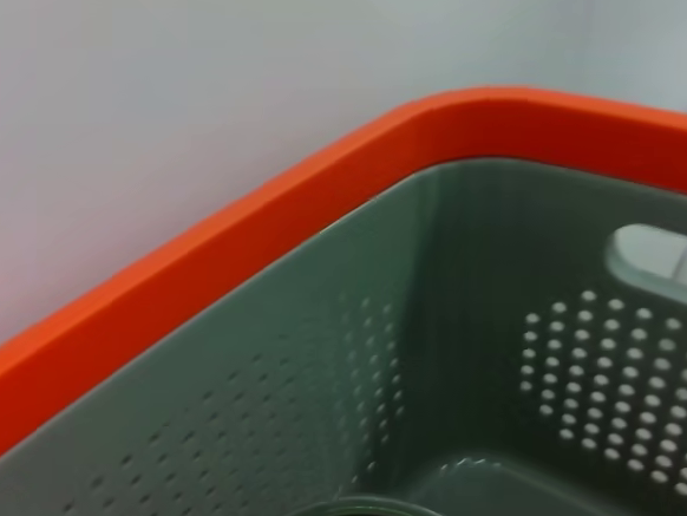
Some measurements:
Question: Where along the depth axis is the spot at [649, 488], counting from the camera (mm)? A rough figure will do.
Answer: 309 mm

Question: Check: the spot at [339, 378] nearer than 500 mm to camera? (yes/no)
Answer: Yes

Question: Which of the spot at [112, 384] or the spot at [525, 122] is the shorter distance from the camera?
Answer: The spot at [112, 384]

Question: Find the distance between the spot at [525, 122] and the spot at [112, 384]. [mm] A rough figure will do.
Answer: 160 mm

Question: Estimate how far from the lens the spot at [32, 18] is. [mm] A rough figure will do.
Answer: 189 mm

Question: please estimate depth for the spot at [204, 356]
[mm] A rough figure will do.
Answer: 229 mm

